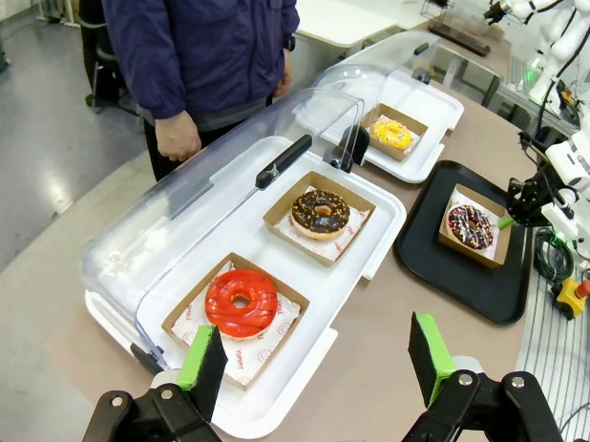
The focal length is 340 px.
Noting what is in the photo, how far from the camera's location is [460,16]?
1.515 metres

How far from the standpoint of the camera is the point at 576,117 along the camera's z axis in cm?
130.6

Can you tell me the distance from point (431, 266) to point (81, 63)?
3.350 meters

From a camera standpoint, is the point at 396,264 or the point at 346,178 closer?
the point at 396,264

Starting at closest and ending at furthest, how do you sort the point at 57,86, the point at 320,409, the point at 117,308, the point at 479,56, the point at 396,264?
the point at 117,308 → the point at 320,409 → the point at 396,264 → the point at 479,56 → the point at 57,86

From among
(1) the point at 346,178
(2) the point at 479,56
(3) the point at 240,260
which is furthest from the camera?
(2) the point at 479,56

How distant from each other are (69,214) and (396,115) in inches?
61.23

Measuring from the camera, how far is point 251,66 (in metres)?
0.633

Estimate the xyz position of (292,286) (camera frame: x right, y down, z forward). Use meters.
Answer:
(-0.004, 0.093, 0.478)

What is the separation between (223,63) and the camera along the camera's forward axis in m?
0.579

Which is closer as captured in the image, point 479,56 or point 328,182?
point 328,182

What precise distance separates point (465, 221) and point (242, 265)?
0.407 meters

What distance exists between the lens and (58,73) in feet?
7.917

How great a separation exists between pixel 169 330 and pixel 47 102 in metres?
2.695

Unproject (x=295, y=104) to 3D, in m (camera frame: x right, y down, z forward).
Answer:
(0.000, -0.178, 0.508)

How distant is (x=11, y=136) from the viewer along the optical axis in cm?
182.6

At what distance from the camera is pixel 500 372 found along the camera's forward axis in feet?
1.385

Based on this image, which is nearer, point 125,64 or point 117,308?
point 117,308

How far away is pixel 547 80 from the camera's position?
1170mm

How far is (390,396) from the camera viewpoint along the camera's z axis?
392 millimetres

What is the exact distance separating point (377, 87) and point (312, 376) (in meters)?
0.492

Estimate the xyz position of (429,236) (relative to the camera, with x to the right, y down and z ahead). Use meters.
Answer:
(0.235, 0.025, 0.573)

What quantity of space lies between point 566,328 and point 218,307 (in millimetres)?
772
